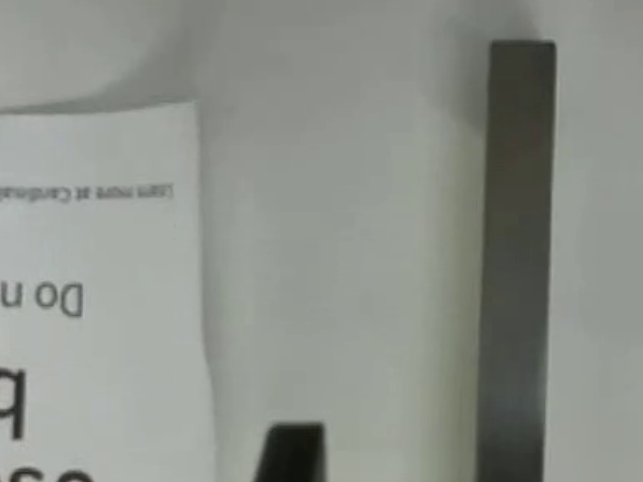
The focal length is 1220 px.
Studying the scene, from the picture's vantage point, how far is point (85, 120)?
0.821 feet

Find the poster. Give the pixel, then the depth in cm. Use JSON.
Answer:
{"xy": [48, 214], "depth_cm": 24.9}

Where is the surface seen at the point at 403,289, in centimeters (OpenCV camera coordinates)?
(1.7, 1.0, 24.2)

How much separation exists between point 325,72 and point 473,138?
3.2 centimetres

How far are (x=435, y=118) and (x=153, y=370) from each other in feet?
0.247

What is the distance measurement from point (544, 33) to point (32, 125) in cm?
10.4

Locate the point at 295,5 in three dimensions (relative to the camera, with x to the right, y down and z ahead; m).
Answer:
(-0.005, -0.047, 0.249)

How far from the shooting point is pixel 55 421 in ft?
0.800

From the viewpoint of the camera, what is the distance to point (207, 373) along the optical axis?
24.3 cm

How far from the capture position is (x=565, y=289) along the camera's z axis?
23.9 centimetres

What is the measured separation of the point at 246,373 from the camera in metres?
0.243

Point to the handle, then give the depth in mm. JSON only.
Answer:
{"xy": [516, 348], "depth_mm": 216}

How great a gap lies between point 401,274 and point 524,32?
0.178ft

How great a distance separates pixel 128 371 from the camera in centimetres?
24.4

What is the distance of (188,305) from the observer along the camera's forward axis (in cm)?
24.4

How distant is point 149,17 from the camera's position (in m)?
0.252
